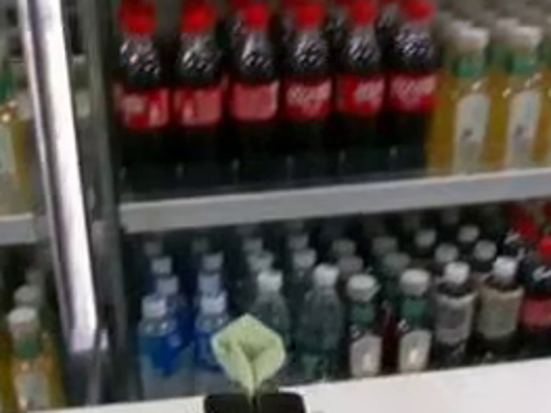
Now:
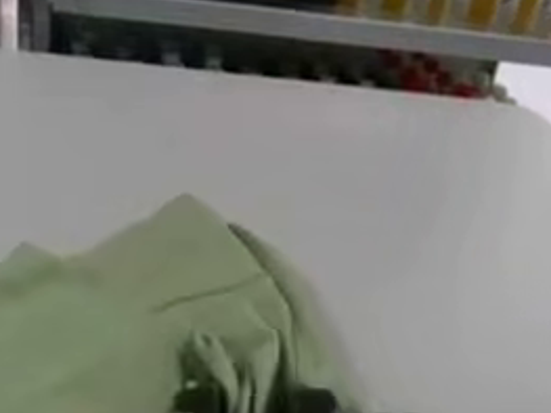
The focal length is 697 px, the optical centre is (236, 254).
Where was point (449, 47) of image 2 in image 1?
out of view
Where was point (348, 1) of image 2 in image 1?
[442, 160]
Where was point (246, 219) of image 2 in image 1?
out of view
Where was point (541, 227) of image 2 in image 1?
out of view
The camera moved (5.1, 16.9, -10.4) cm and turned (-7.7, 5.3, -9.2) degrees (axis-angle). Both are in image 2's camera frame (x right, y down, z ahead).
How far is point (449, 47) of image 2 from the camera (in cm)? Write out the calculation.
In image 1: out of view, so can't triangulate
Depth ≈ 109.1 cm
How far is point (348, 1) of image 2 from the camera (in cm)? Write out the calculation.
In image 1: (442, 160)
Lens distortion: small
Corrected for the turn = (442, 160) rotated by (7.7, -5.3, 9.2) degrees = (398, 96)
Shift in y = 96 - 1 = 95 px
Pixels from centre = 96 - 254 = -158 px
Depth = (focal length * move down - pixels from centre * move ahead) / shift = (697 * 16.9 - (-158) * (-10.4)) / 95 = (11779.3 - 1643.2) / 95 = 10136.1 / 95 = 106.7 cm
